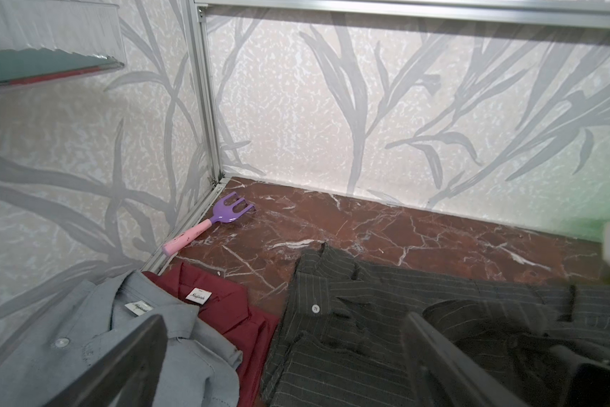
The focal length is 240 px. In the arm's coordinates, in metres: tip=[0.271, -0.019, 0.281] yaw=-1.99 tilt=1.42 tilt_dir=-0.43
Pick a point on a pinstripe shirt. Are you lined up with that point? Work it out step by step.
Pinstripe shirt: pixel (336, 355)
Going straight down, the gripper lands: below the image
Error right in the image ≈ 0.089 m
Error up in the image ≈ 0.095 m
Image right, in the arm's axes = (cos(yaw), sin(yaw)) = (cos(-1.99), sin(-1.99)) = (-0.407, -0.913)
Image up, in the arm's axes = (-sin(yaw), cos(yaw)) = (0.913, -0.407)
Move = error right × image right + error up × image up = 0.089 × (-0.407, -0.913) + 0.095 × (0.913, -0.407) = (0.051, -0.120) m
New position = tip + move = (0.271, -0.019) + (0.051, -0.120) = (0.322, -0.139) m
Distance to move = √(0.051² + (-0.120)²) = 0.130 m
Lined up (within 0.02 m)? 0.130 ≥ 0.02, so no
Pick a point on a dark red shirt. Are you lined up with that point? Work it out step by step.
Dark red shirt: pixel (241, 321)
Going straight down, the gripper lands: below the image
Error right in the image ≈ -0.043 m
Error up in the image ≈ 0.138 m
Image right, in the arm's axes = (cos(yaw), sin(yaw)) = (cos(-1.99), sin(-1.99)) = (-0.407, -0.913)
Image up, in the arm's axes = (-sin(yaw), cos(yaw)) = (0.913, -0.407)
Move = error right × image right + error up × image up = -0.043 × (-0.407, -0.913) + 0.138 × (0.913, -0.407) = (0.143, -0.017) m
New position = tip + move = (0.271, -0.019) + (0.143, -0.017) = (0.414, -0.036) m
Distance to move = √(0.143² + (-0.017)²) = 0.144 m
Lined up (within 0.02 m)? 0.144 ≥ 0.02, so no
